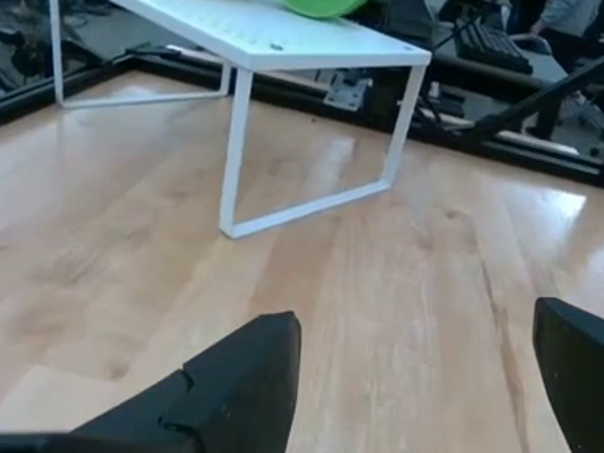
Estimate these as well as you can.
<question>Need depth of the rack at (301,43) from the camera. [inches] Number only.</question>
<answer>16.4</answer>
<question>From this vantage point, how far off is pixel (69,323)? [inches] Number only.</question>
<answer>13.2</answer>
<question>distance camera pixel (53,342)
[inches] Number only.</question>
<answer>12.6</answer>
<question>how far away is pixel (139,92) from the camera in this shot
[inches] Number only.</question>
<answer>27.8</answer>
<question>distance camera pixel (92,387)
[inches] Number only.</question>
<answer>11.7</answer>
<question>what's the real distance pixel (69,323) to the rack at (301,43)
[inches] Number only.</question>
<answer>10.4</answer>
<question>Now determine: pixel (507,315) or pixel (221,321), which is farther from the camera?</question>
<answer>pixel (507,315)</answer>
<question>the depth at pixel (344,372)? [inches] Number only.</question>
<answer>13.0</answer>
